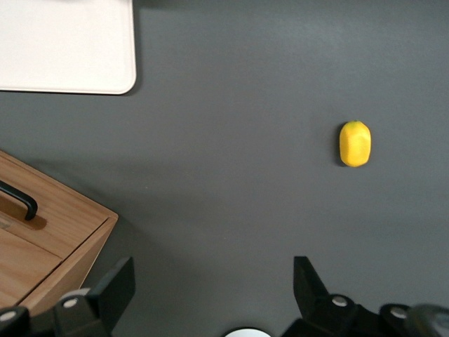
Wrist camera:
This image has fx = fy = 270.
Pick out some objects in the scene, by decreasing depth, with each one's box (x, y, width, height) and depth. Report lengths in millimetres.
1. white tray: [0, 0, 136, 94]; 459 mm
2. yellow bell pepper: [340, 121, 31, 46]; 454 mm
3. wooden drawer box: [0, 151, 118, 164]; 375 mm

